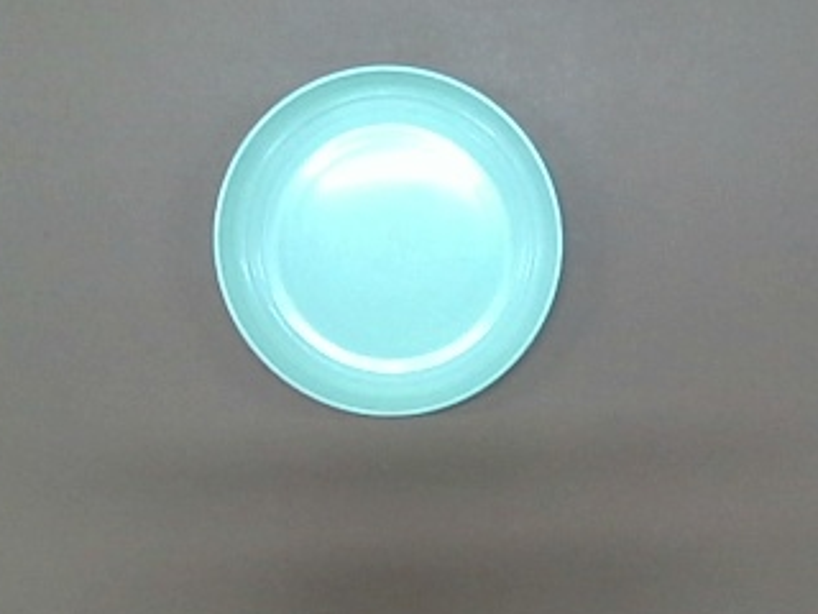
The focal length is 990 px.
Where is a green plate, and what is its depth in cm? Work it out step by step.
Location: (387, 221)
Opposite edges: (388, 67), (388, 415)
Span in pixels = 415 - 67 = 348 px
Real span ≈ 19.7 cm
Distance from the camera = focal length * real span / span in pixels = 990 * 19.7 / 348 = 56.0 cm
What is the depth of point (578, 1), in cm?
56.9
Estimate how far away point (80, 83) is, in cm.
57.3
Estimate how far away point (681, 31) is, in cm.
57.1
